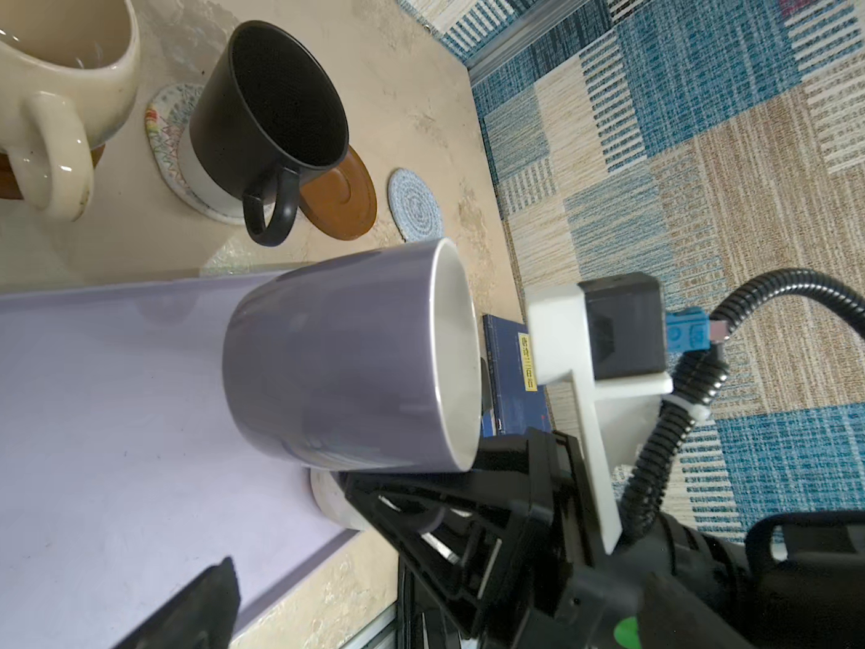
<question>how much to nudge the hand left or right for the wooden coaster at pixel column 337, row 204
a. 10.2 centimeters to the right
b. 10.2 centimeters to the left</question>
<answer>b</answer>
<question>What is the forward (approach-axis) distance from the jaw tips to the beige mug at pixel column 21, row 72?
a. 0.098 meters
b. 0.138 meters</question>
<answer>b</answer>
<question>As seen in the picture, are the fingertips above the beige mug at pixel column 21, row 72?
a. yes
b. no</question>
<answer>b</answer>
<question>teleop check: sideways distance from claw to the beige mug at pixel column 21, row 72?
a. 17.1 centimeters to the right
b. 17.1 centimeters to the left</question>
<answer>b</answer>
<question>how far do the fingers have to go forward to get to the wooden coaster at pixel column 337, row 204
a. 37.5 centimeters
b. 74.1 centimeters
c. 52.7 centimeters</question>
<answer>a</answer>
